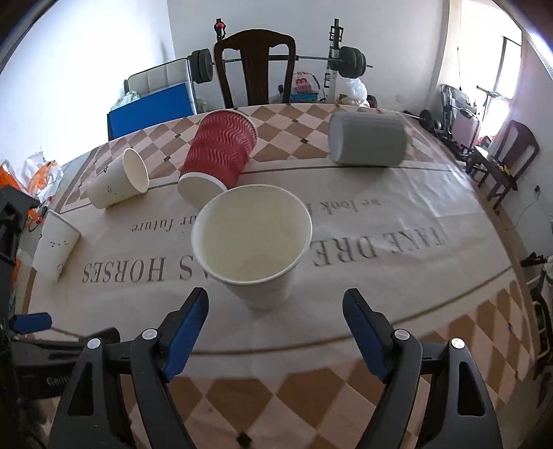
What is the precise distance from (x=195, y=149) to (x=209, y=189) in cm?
5.6

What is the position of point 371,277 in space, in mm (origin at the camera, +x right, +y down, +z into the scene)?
(99, 44, 201)

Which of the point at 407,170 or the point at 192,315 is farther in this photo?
the point at 407,170

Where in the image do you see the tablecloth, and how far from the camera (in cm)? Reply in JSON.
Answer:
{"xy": [397, 276], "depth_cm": 19.9}

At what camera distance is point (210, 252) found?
0.135 m

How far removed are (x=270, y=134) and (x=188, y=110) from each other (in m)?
0.821

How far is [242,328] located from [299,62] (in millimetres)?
2306

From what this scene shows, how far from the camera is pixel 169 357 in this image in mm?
65

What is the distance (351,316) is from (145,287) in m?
0.205

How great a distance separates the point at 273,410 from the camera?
0.435ft

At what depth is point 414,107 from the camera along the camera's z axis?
2017mm

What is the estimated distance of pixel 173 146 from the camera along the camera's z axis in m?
0.352

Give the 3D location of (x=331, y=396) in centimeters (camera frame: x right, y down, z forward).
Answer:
(4.8, 13.7, 13.8)

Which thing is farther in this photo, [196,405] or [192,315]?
[196,405]

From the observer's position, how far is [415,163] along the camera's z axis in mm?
319

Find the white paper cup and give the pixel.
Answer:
(254, 242)

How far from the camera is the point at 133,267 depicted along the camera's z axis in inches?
8.30

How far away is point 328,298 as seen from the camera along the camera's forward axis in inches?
7.50

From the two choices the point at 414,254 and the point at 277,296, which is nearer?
the point at 277,296
